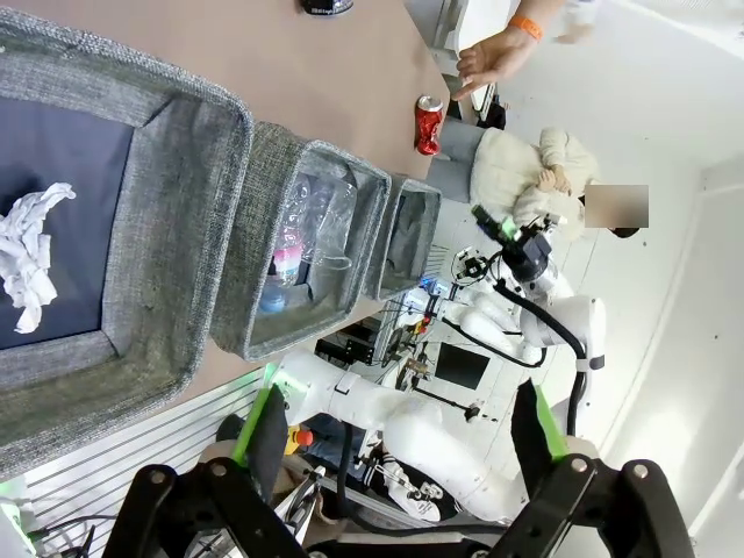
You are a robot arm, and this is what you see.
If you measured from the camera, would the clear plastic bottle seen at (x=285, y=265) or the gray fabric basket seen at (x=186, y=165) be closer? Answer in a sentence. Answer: Of the clear plastic bottle seen at (x=285, y=265) and the gray fabric basket seen at (x=186, y=165), the shallower in depth is the gray fabric basket.
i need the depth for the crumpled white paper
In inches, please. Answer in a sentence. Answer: Looking through the camera, the crumpled white paper is about 7.4 in away.
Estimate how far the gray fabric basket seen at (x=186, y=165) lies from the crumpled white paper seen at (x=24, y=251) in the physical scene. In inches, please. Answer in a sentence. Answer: The actual distance between the crumpled white paper seen at (x=24, y=251) and the gray fabric basket seen at (x=186, y=165) is close to 5.3 in.
